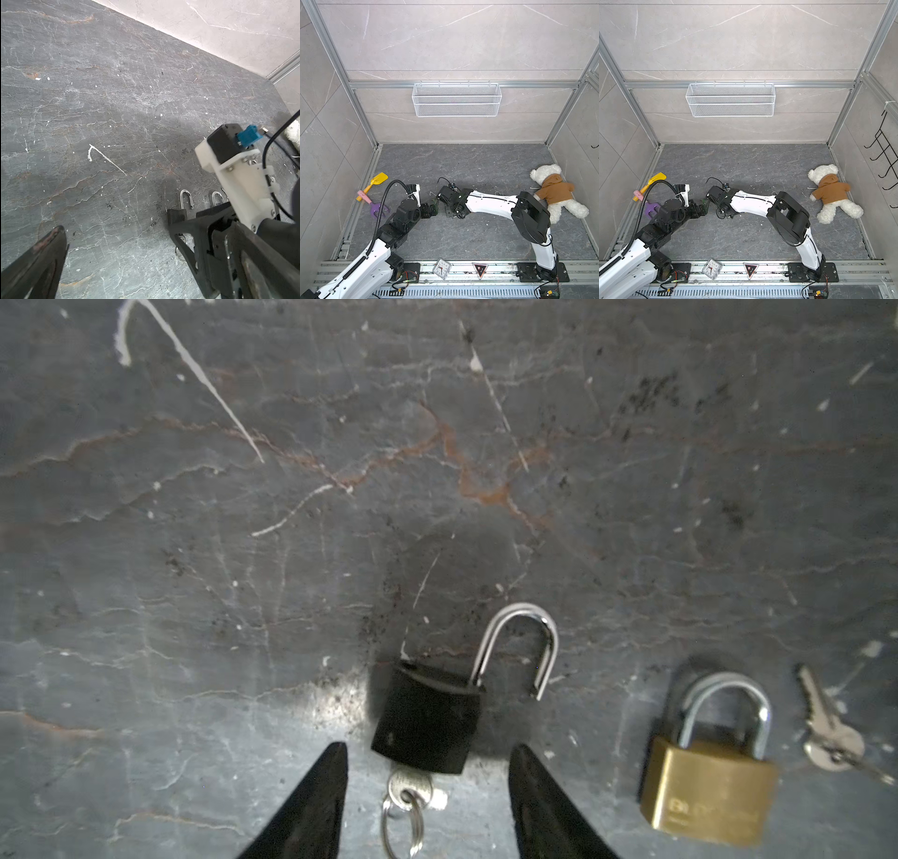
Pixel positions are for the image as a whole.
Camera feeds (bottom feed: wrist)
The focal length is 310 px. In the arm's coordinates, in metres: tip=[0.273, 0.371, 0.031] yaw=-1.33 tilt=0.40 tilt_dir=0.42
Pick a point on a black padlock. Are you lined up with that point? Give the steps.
Black padlock: at (424, 724)
Spot straight below the gripper: (426, 749)
Error right in the image ≈ 0.000 m
Error up in the image ≈ 0.007 m
Image right, in the arm's axes = (cos(yaw), sin(yaw)) = (cos(-1.33), sin(-1.33)) = (0.238, -0.971)
Image up, in the arm's axes = (-sin(yaw), cos(yaw)) = (0.971, 0.238)
Move = error right × image right + error up × image up = 0.000 × (0.238, -0.971) + 0.007 × (0.971, 0.238) = (0.007, 0.002) m
New position = tip + move = (0.273, 0.371) + (0.007, 0.002) = (0.280, 0.373) m
Length of the move = √(0.007² + 0.002²) = 0.007 m
Lined up (within 0.02 m)? 0.007 < 0.02, so yes
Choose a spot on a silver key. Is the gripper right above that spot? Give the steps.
Silver key: at (410, 786)
Spot straight below the gripper: (426, 749)
Error right in the image ≈ -0.007 m
Error up in the image ≈ -0.019 m
Image right, in the arm's axes = (cos(yaw), sin(yaw)) = (cos(-1.33), sin(-1.33)) = (0.238, -0.971)
Image up, in the arm's axes = (-sin(yaw), cos(yaw)) = (0.971, 0.238)
Move = error right × image right + error up × image up = -0.007 × (0.238, -0.971) + (-0.019) × (0.971, 0.238) = (-0.020, 0.002) m
New position = tip + move = (0.273, 0.371) + (-0.020, 0.002) = (0.253, 0.373) m
Length of the move = √((-0.020)² + 0.002²) = 0.02010 m
Lined up (within 0.02 m)? 0.02010 ≥ 0.02, so no
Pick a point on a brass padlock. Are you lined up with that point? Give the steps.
Brass padlock: at (708, 788)
Spot straight below the gripper: (426, 749)
Error right in the image ≈ 0.090 m
Error up in the image ≈ -0.012 m
Image right, in the arm's axes = (cos(yaw), sin(yaw)) = (cos(-1.33), sin(-1.33)) = (0.238, -0.971)
Image up, in the arm's axes = (-sin(yaw), cos(yaw)) = (0.971, 0.238)
Move = error right × image right + error up × image up = 0.090 × (0.238, -0.971) + (-0.012) × (0.971, 0.238) = (0.010, -0.090) m
New position = tip + move = (0.273, 0.371) + (0.010, -0.090) = (0.283, 0.281) m
Length of the move = √(0.010² + (-0.090)²) = 0.091 m
Lined up (within 0.02 m)? 0.091 ≥ 0.02, so no
